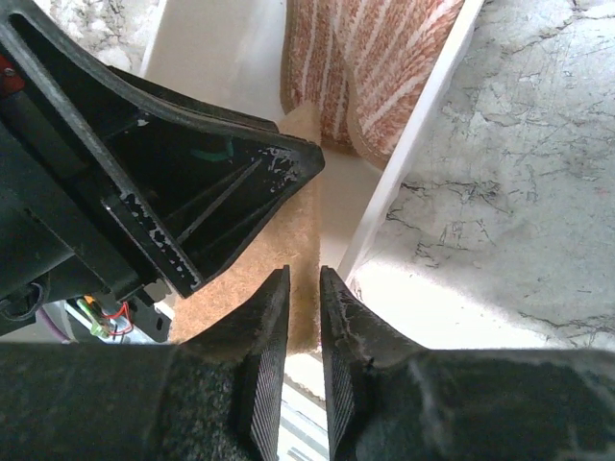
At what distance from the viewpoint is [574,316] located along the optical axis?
0.188 meters

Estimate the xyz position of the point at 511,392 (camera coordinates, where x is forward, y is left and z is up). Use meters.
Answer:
(0.032, -0.017, -0.014)

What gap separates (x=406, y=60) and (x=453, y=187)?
0.081 metres

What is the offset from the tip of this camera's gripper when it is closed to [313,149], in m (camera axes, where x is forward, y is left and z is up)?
(0.013, -0.007, 0.054)

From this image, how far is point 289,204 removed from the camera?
0.179 meters

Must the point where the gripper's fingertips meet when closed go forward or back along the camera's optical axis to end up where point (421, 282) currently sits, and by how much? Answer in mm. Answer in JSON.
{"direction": "forward", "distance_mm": 73}

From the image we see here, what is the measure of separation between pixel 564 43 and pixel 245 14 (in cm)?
18.7

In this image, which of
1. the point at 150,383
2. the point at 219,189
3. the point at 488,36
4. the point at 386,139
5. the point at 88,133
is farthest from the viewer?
the point at 488,36

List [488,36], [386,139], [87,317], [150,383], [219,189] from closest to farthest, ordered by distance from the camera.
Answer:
[150,383] < [219,189] < [386,139] < [488,36] < [87,317]

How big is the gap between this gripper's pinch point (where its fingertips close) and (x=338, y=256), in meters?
0.100

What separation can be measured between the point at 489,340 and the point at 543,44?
0.155 meters

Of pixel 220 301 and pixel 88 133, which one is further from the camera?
pixel 220 301

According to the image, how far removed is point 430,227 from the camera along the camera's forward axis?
0.217m

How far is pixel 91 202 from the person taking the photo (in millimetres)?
124

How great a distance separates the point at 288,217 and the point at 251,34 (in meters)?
0.158

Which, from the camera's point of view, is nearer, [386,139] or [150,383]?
[150,383]

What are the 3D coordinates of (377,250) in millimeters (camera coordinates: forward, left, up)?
(232, -41, -11)

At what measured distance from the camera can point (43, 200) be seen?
114 mm

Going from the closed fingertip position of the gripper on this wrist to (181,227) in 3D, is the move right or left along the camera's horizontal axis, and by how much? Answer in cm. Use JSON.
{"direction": "left", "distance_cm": 4.4}

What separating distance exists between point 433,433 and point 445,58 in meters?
0.149

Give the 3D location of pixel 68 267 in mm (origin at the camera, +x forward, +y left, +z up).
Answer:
(144, 93, -13)

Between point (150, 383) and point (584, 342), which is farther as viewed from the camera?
point (584, 342)

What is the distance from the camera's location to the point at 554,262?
0.622ft

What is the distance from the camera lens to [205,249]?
0.507 ft

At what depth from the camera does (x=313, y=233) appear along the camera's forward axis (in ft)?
0.567

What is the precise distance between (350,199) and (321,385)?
133mm

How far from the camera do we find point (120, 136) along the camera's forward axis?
12.1cm
